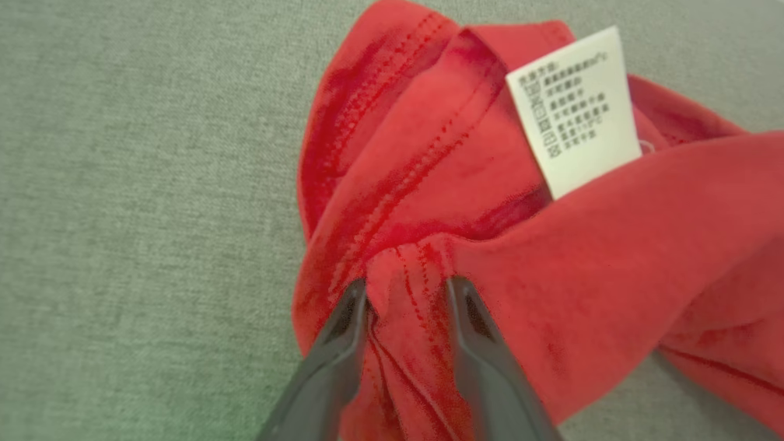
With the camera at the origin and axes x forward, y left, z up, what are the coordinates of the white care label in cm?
(9.7, -4.4, 4.8)
